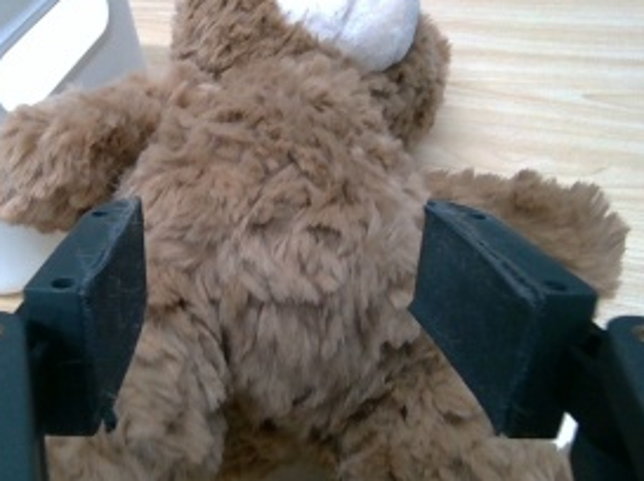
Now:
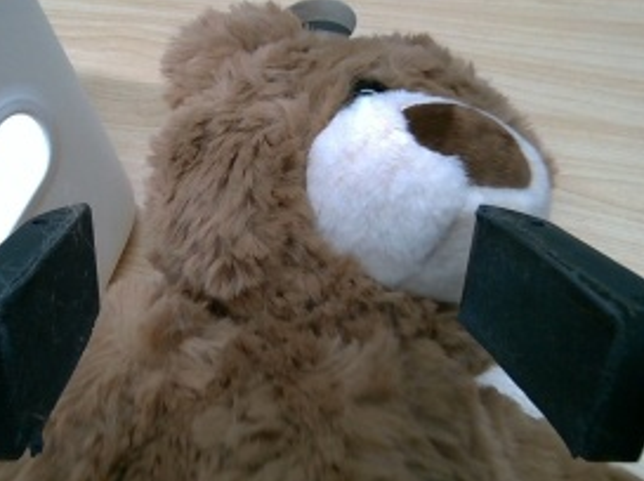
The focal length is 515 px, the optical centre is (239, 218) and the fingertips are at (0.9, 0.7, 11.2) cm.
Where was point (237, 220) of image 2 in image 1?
[232, 18]
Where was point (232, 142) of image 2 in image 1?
out of view
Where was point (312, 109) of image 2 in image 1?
out of view
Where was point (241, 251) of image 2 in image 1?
[235, 32]
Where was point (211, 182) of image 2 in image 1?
[216, 2]
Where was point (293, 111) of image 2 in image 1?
out of view
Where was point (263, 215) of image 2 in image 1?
[247, 11]
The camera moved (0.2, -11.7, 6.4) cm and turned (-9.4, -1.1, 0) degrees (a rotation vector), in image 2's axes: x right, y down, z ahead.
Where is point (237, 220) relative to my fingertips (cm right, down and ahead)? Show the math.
In image 1: (232, 18)
Lens distortion: small
With the camera's turn undone = (232, 18) rotated by (9.4, 1.1, 0) degrees = (242, -87)
Shift in y = -87 - 220 = -307 px
Pixels from centre = -87 - 218 = -305 px
Depth = (focal length · move down - pixels from centre · move ahead) / shift = (515 · (-11.7) - (-305) · 6.4) / (-307) = (-6025.5 - (-1952)) / (-307) = -4073.5 / (-307) = 13.3 cm
Right of the camera = (x - centre x) · depth / focal length = (237 - 239) · 13.3 / 515 = -0.1 cm
Down from the camera = (y - centre y) · depth / focal length = (220 - 218) · 13.3 / 515 = 0.1 cm
From the fingertips = (right, down, depth) - fingertips = (-0.1, 0.1, 13.3) - (0.9, 0.7, 11.2) = (-1.0, -0.6, 2.1) cm
Between the fingers? no
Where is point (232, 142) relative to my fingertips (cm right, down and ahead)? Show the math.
In image 1: out of view, so can't triangulate
Depth ≈ 13.7 cm
Right of the camera = (x - centre x) · depth / focal length = (232 - 239) · 13.7 / 515 = -0.2 cm
Down from the camera = (y - centre y) · depth / focal length = (142 - 218) · 13.7 / 515 = -2.0 cm
From the fingertips = (right, down, depth) - fingertips = (-0.2, -2.0, 13.7) - (0.9, 0.7, 11.2) = (-1.1, -2.7, 2.5) cm
Between the fingers? no
